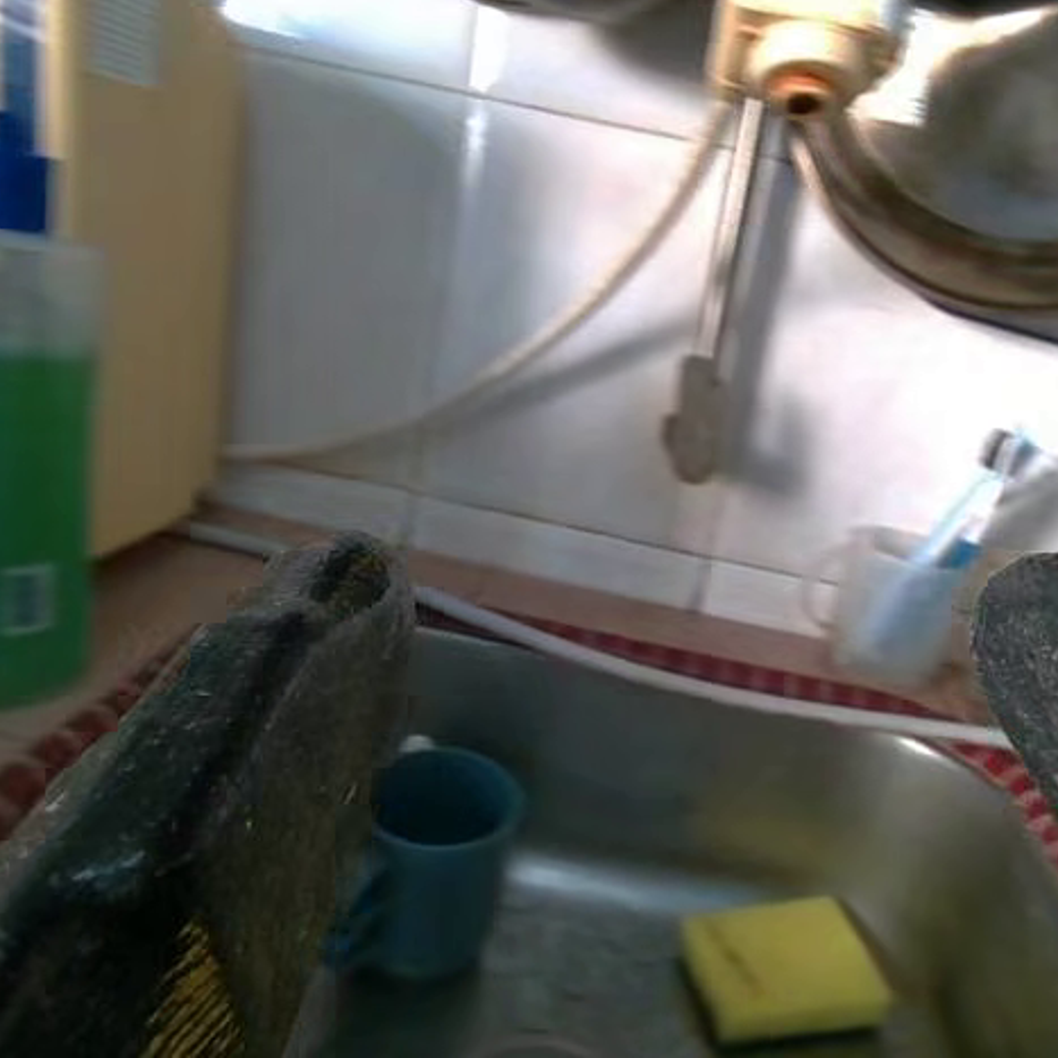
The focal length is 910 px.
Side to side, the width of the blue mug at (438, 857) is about 6cm.
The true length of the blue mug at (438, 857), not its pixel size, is 11cm.
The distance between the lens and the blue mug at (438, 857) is 42cm.
